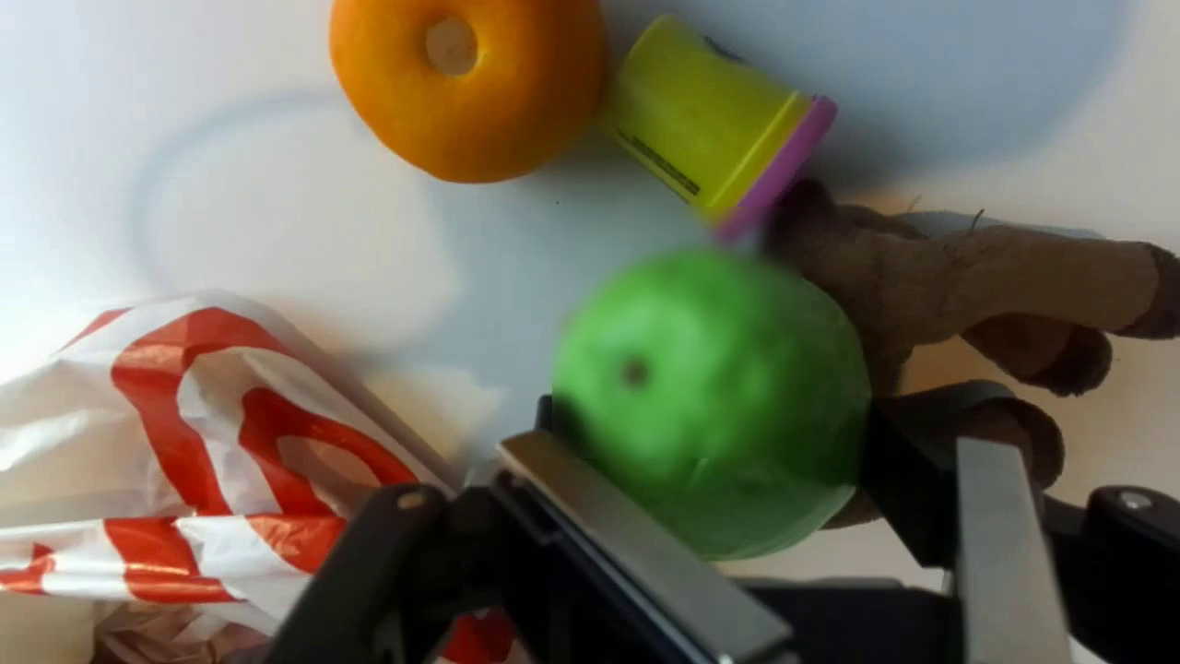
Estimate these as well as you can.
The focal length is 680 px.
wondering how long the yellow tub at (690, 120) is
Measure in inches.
Approximately 2.3 inches
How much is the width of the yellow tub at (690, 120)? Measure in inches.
Approximately 1.5 inches
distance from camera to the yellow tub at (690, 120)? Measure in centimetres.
Approximately 18.4 centimetres
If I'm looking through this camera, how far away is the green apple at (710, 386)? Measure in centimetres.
Approximately 12.6 centimetres
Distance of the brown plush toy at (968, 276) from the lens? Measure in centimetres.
Approximately 17.2 centimetres
